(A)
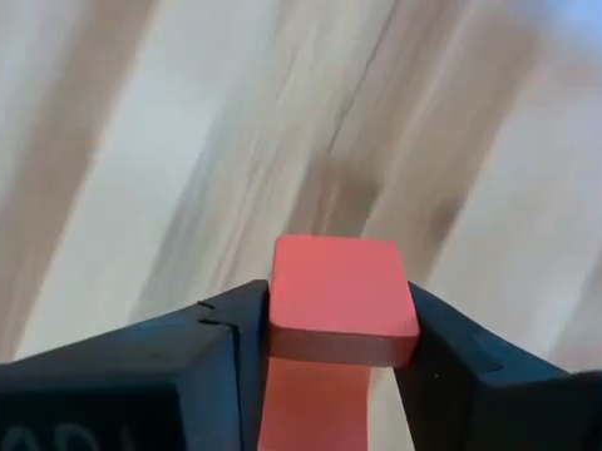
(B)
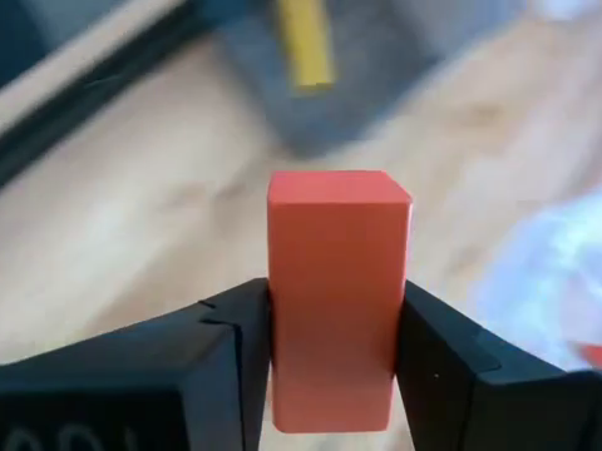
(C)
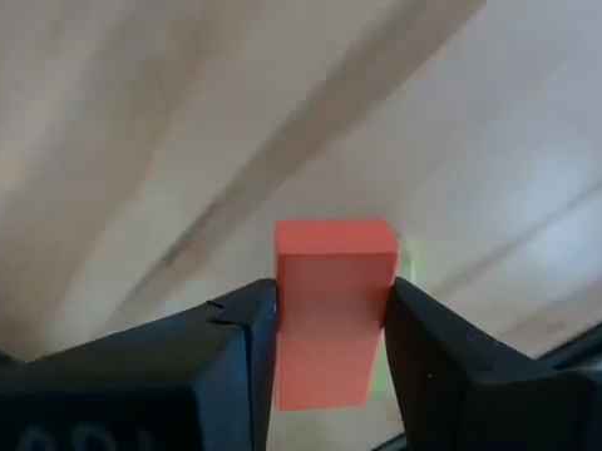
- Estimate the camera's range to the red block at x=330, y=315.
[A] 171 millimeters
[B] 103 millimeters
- B
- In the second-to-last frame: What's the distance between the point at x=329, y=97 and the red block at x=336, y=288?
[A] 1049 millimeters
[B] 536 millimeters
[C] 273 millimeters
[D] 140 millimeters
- C
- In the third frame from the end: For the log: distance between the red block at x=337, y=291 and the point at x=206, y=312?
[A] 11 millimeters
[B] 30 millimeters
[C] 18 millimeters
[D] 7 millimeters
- B
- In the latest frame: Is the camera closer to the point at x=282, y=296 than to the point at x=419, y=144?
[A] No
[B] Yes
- B
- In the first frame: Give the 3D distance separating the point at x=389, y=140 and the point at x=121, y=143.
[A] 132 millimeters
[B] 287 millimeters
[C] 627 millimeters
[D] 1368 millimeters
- A
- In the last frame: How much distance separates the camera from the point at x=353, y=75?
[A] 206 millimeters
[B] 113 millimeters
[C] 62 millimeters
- B
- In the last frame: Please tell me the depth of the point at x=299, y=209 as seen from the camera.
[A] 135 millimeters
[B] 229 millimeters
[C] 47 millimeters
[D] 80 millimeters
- A
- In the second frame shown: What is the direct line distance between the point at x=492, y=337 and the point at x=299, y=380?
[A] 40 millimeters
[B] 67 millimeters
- A
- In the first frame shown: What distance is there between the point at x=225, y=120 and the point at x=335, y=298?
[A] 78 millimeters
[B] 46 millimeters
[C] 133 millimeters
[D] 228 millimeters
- C
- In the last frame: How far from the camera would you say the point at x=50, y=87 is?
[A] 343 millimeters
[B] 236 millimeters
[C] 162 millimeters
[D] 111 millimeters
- D
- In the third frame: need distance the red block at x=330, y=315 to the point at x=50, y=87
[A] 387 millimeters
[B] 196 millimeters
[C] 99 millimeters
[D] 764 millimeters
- C
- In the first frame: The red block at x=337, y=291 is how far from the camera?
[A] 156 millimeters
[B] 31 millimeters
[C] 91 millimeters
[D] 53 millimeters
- C
